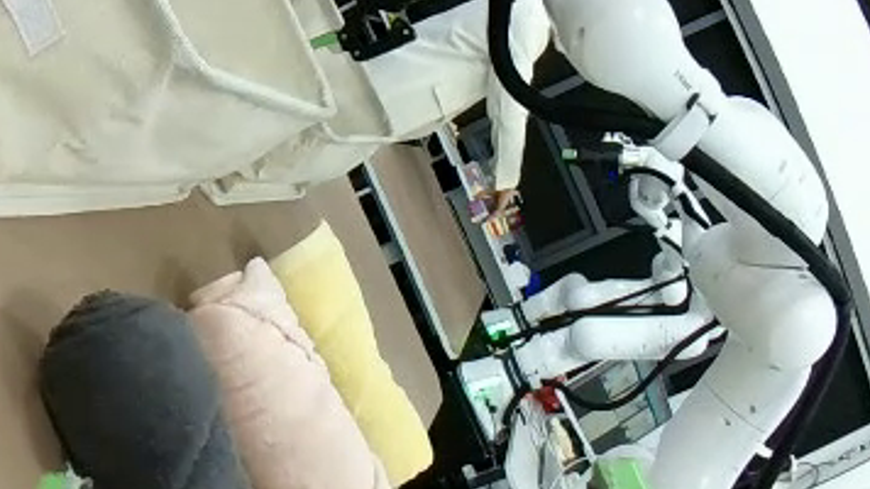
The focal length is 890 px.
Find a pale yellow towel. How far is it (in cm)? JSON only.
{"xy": [316, 277], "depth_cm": 69.1}
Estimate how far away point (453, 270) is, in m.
2.563
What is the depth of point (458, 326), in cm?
231.3
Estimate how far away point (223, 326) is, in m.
0.530
